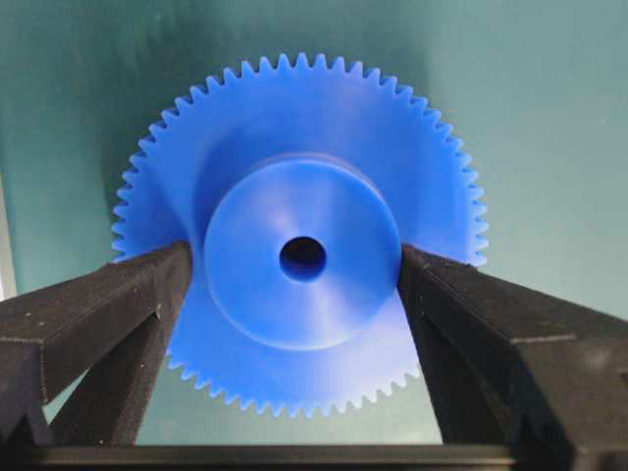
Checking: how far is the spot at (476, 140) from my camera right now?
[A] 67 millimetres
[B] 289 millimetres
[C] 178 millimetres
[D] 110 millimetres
C

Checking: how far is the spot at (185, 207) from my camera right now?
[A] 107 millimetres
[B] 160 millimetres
B

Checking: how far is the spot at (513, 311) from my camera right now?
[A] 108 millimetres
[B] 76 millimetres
A

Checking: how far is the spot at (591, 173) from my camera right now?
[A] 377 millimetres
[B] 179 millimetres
B

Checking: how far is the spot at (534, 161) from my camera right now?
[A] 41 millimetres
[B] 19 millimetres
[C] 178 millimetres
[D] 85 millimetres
C

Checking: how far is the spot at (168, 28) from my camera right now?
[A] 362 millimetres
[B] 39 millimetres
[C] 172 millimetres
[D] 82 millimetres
C

